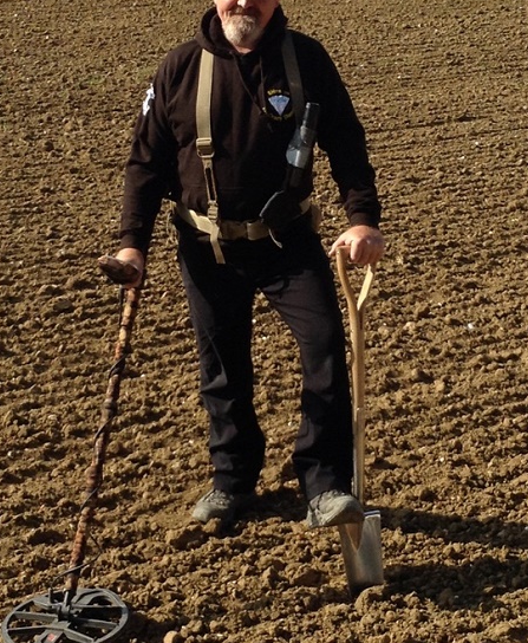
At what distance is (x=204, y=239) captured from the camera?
4.54 metres

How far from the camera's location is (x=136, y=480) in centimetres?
538

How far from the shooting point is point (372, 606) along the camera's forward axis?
4445mm

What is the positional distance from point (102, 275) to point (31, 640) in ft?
11.0

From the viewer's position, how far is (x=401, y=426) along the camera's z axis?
576 centimetres

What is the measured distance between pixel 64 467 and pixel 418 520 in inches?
60.9

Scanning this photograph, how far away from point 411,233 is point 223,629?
4059 millimetres

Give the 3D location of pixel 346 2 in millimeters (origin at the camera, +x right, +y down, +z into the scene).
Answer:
(954, -3672, 14508)

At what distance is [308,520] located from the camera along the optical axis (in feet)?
14.7

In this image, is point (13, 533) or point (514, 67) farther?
point (514, 67)

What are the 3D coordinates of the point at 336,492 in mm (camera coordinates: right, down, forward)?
(253, 599, 4441)

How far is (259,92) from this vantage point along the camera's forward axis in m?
4.31

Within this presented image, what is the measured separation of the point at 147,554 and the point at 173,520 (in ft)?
0.82

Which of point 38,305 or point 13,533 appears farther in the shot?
point 38,305

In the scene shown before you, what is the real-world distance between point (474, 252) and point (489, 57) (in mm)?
5067

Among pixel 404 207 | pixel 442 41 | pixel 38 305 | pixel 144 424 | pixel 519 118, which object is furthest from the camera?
pixel 442 41

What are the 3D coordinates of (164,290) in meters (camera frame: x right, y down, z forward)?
(-0.57, -0.18, 7.19)

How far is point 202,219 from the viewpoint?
4476 mm

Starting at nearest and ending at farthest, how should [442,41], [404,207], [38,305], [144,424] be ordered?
[144,424] < [38,305] < [404,207] < [442,41]

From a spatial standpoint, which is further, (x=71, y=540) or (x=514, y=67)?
(x=514, y=67)

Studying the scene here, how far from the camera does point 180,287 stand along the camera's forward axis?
723 cm

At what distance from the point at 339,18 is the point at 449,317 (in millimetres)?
7591

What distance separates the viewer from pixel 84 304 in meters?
6.97
